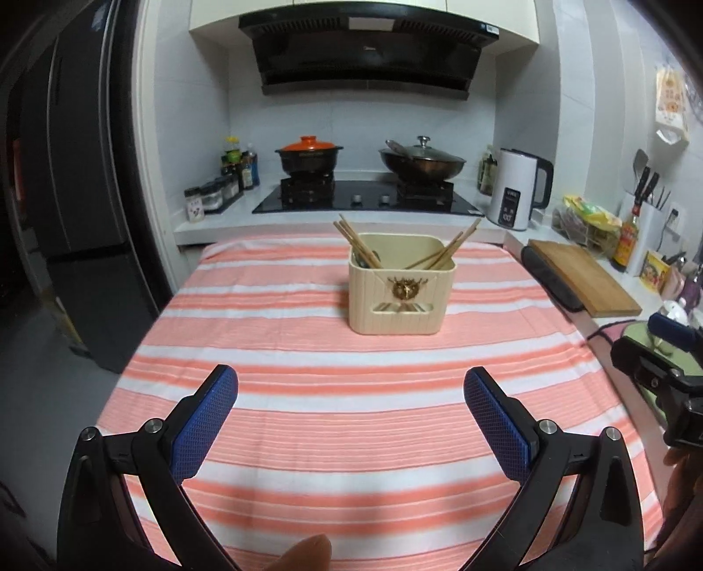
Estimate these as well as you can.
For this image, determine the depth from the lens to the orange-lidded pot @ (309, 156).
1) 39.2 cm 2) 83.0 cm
2)
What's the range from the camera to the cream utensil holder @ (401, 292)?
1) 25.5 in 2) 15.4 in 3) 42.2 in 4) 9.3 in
2)
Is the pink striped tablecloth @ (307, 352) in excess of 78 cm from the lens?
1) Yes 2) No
2)
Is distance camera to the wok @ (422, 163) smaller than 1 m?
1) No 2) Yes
2)
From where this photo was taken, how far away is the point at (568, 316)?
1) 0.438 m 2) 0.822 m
1)
